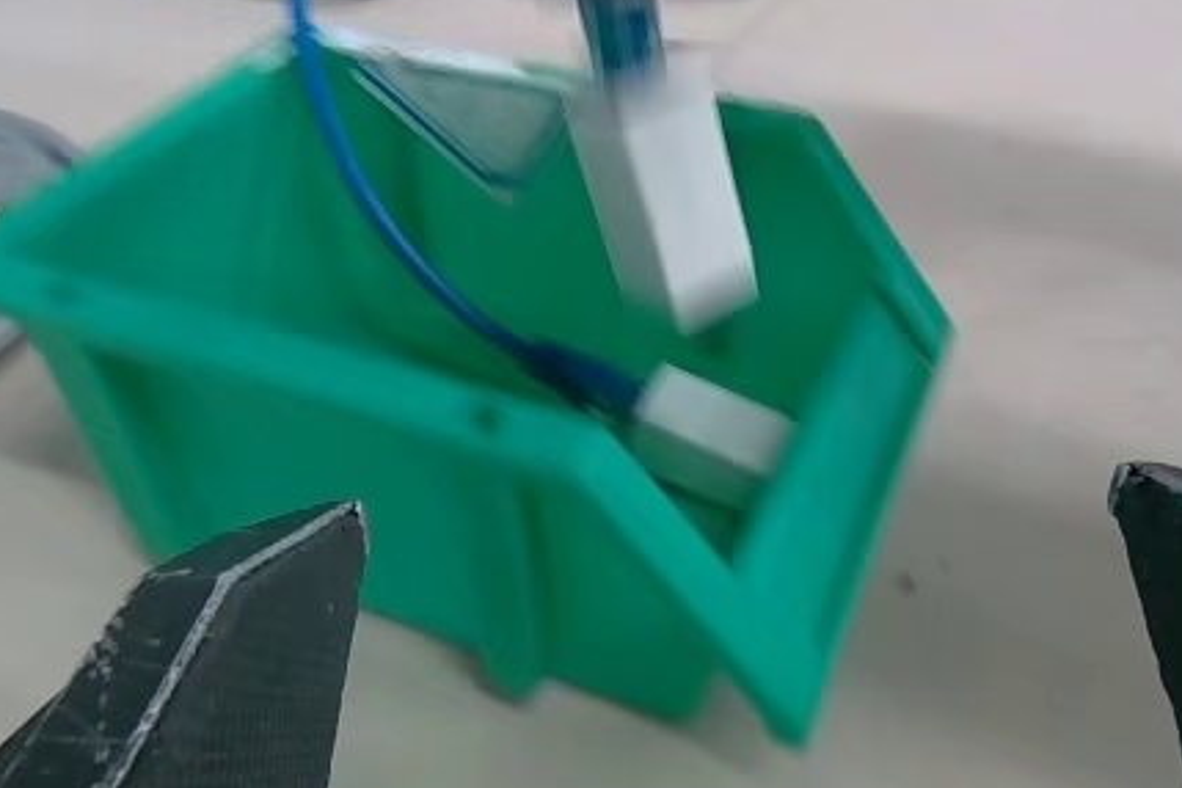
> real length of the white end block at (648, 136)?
0.043 meters
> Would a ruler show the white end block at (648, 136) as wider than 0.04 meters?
no
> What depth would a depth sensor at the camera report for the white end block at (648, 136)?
0.175 meters
